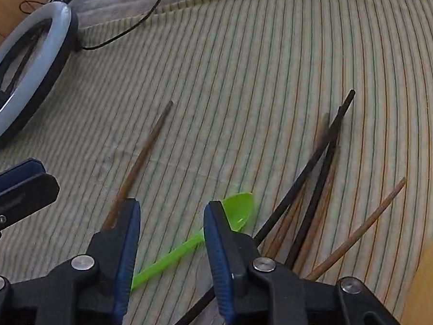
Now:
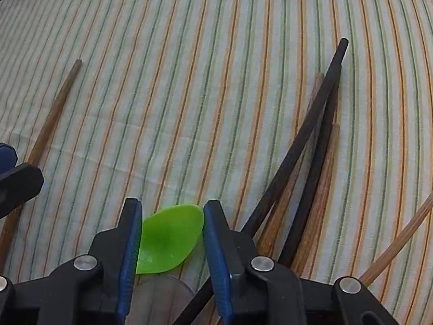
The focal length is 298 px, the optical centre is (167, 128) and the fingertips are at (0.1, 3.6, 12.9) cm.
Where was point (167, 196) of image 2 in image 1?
[231, 190]
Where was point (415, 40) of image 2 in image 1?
[400, 84]
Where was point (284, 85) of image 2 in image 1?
[307, 121]
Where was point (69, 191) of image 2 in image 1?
[163, 188]
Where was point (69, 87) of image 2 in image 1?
[164, 118]
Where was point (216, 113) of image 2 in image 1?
[263, 138]
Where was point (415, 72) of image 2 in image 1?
[398, 107]
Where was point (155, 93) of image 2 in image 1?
[225, 126]
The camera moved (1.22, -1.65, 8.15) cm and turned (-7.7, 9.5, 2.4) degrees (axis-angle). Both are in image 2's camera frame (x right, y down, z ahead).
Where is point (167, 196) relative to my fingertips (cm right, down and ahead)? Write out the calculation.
Match in image 1: (231, 190)
Lens distortion: small
Without the rotation = (231, 190) rotated by (7.7, -9.5, -2.4) degrees = (182, 147)
Parallax in y = 147 − 196 = -49 px
Pixels from centre = 147 − 128 = 19 px
Depth = (focal length × move down − pixels from centre × move ahead) ÷ parallax = (298 × (-1.65) − 19 × 8.15) ÷ (-49) = (-491.7 − 154.85) ÷ (-49) = -646.55 ÷ (-49) = 13.2 cm
Right of the camera = (x − centre x) × depth ÷ focal length = (167 − 167) × 13.2 ÷ 298 = 0.0 cm
Down from the camera = (y − centre y) × depth ÷ focal length = (196 − 128) × 13.2 ÷ 298 = 3.0 cm
From the fingertips = (right, down, depth) − fingertips = (0.0, 3.0, 13.2) − (0.1, 3.6, 12.9) = (-0.1, -0.6, 0.3) cm
Is that point where the fingertips would close? yes
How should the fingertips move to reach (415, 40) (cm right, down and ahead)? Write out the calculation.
Match in image 1: (400, 84)
Lens distortion: large, but it has little effect on this depth
Without the rotation = (400, 84) rotated by (7.7, -9.5, -2.4) degrees = (332, 41)
Parallax in x = 332 − 415 = -83 px
Pixels from centre = 332 − 167 = 165 px
Depth = (focal length × move right − pixels from centre × move ahead) ÷ parallax = (298 × 1.22 − 165 × 8.15) ÷ (-83) = (363.56 − 1344.75) ÷ (-83) = -981.19 ÷ (-83) = 11.8 cm
Right of the camera ≈ 13.9 cm
Down from the camera ≈ -4.9 cm
From the fingertips = (right, down, depth) − fingertips = (13.9, -4.9, 11.8) − (0.1, 3.6, 12.9) = (13.8, -8.5, -1.1) cm
Is that point where the fingertips would close? no
